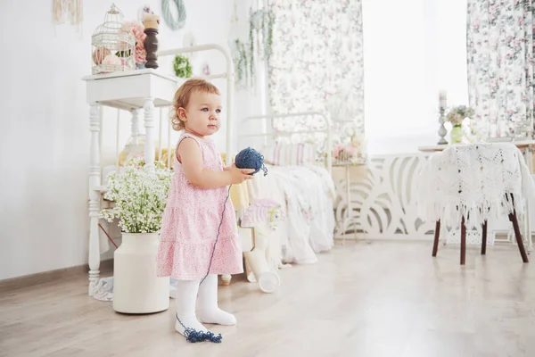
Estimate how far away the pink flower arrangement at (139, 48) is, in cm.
234.0
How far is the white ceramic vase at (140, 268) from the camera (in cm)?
171.2
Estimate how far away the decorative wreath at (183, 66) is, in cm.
348.2
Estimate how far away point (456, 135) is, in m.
3.490
